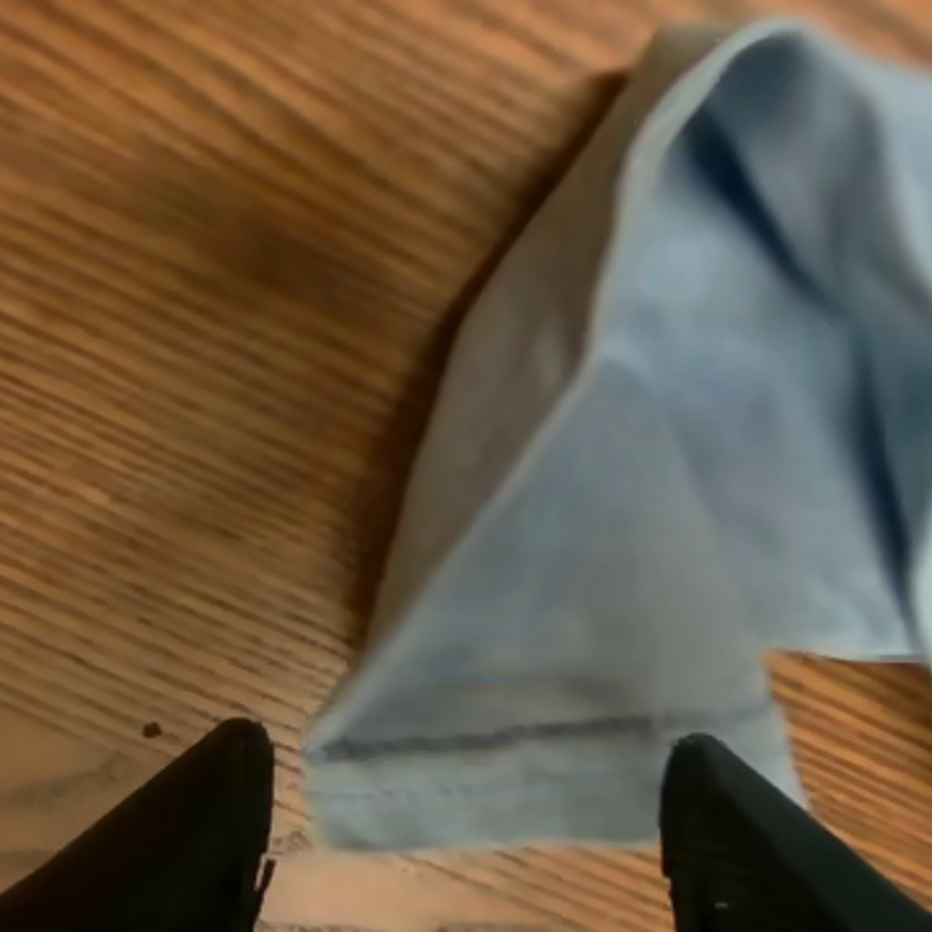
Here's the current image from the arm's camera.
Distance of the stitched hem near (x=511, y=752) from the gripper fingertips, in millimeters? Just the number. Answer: 19
